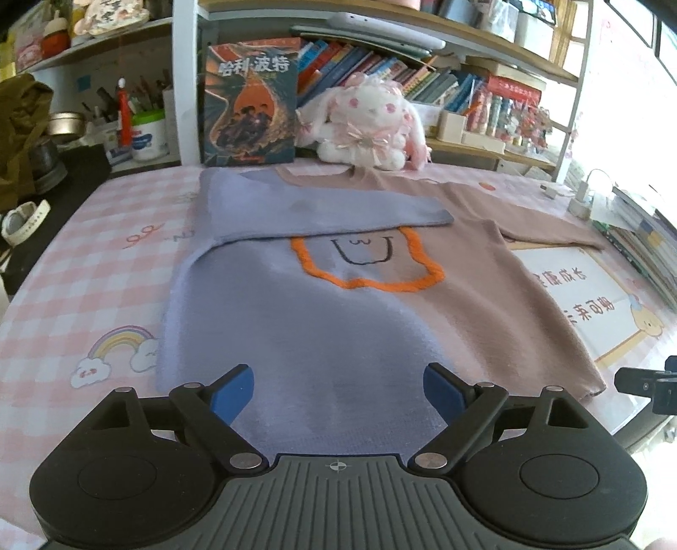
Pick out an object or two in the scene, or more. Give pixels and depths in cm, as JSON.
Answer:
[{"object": "desk", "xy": [84, 275], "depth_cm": 26.6}, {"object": "sweater", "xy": [338, 304], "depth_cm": 24.6}]

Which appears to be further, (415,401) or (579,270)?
(579,270)

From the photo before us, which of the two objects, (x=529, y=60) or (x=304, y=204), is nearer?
(x=304, y=204)

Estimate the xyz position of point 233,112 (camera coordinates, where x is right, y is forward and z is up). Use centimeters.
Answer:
(-18.2, 45.7, 30.7)

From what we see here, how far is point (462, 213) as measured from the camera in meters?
0.420

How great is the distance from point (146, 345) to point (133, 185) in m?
0.380

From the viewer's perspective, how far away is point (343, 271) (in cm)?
28.9

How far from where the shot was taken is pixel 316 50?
495 millimetres

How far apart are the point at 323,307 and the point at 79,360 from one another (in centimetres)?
21.5

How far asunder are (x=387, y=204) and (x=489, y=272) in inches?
6.37

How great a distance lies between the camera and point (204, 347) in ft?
0.694

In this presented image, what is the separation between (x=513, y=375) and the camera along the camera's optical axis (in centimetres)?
20.8

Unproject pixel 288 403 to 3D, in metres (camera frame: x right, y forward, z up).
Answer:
(-0.031, 0.185, -0.069)

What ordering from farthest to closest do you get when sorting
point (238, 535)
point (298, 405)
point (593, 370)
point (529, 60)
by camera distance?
point (529, 60) → point (593, 370) → point (298, 405) → point (238, 535)

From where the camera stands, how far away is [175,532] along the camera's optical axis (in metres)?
0.036

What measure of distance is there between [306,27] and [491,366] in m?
0.625

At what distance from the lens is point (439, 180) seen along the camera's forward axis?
0.539 m

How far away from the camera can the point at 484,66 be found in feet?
1.947
